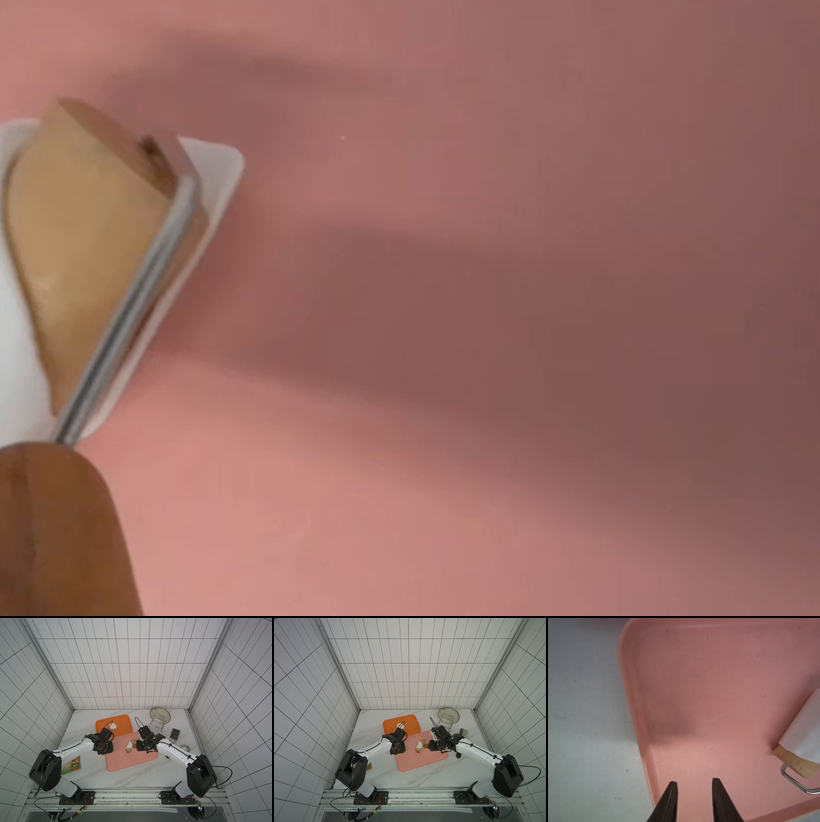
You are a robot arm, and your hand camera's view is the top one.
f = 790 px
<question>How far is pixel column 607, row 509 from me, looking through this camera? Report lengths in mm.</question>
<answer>194mm</answer>
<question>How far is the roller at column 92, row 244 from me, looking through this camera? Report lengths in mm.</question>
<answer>138mm</answer>
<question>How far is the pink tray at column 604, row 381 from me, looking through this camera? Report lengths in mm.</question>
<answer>196mm</answer>
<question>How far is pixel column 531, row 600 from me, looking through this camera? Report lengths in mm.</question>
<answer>191mm</answer>
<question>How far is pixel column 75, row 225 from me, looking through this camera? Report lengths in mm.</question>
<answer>137mm</answer>
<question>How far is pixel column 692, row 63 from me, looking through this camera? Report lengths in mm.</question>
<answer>203mm</answer>
